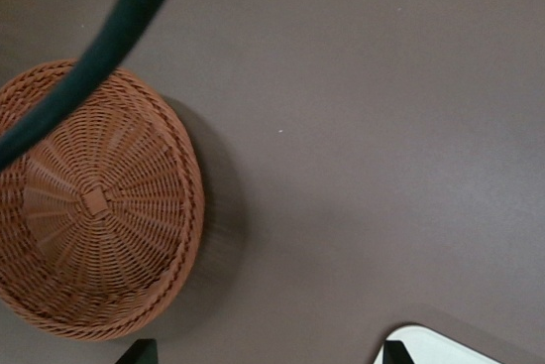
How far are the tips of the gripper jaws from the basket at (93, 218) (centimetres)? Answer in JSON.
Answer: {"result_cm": 36.0}
